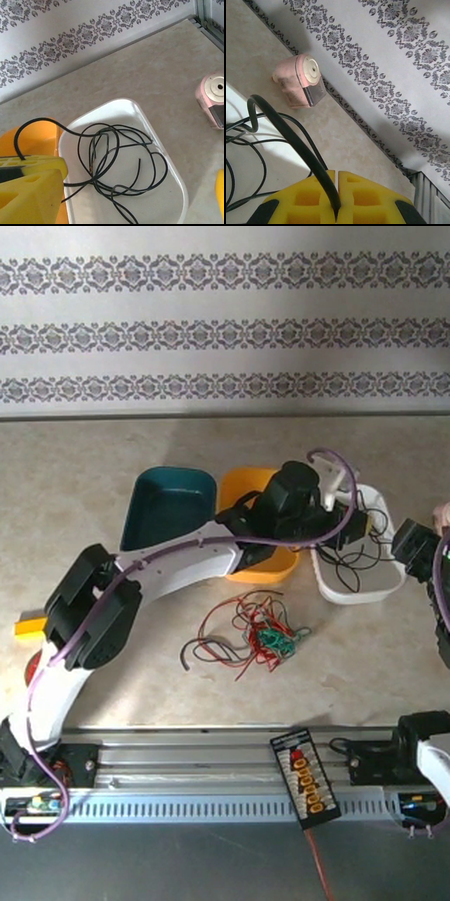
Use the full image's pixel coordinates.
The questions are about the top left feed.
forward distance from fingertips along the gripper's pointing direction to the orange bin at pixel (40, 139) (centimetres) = 30.5
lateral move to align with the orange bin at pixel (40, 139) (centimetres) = left: 21.9
